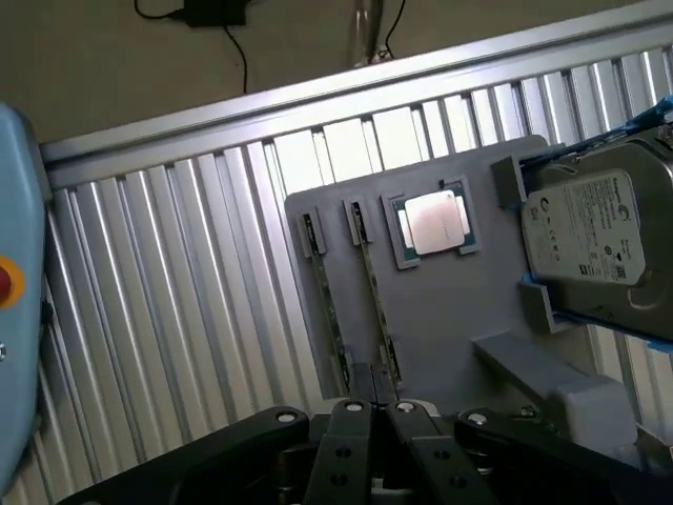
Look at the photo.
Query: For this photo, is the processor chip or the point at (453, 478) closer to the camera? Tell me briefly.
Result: The point at (453, 478), I think.
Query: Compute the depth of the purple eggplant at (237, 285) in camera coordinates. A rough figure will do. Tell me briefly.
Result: I don't see the purple eggplant anywhere in the frame.
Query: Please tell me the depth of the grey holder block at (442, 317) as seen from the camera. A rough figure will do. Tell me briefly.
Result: That's 321 mm.
